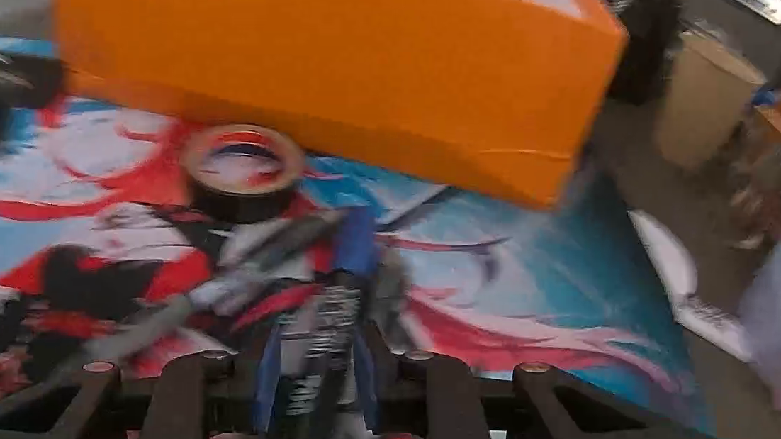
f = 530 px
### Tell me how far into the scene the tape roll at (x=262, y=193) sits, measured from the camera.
~22.4 centimeters

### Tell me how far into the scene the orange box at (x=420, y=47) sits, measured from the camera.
~22.7 centimeters

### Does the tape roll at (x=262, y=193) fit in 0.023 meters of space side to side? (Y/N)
N

